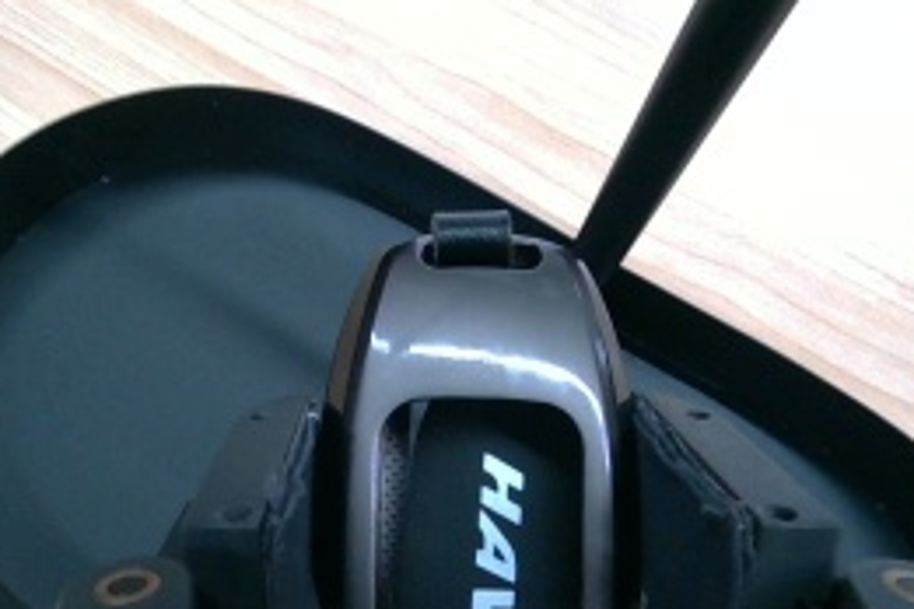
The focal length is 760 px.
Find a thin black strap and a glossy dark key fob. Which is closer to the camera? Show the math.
Thin black strap: pixel (681, 110), depth: about 12.8 cm
Glossy dark key fob: pixel (474, 516), depth: about 8.8 cm
Compare the depths: 8.8 < 12.8
Closer to the camera: glossy dark key fob
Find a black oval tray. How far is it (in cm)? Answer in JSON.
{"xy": [106, 341], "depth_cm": 21.8}
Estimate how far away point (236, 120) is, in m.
0.22
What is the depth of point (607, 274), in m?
0.18
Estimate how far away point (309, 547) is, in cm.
8.8
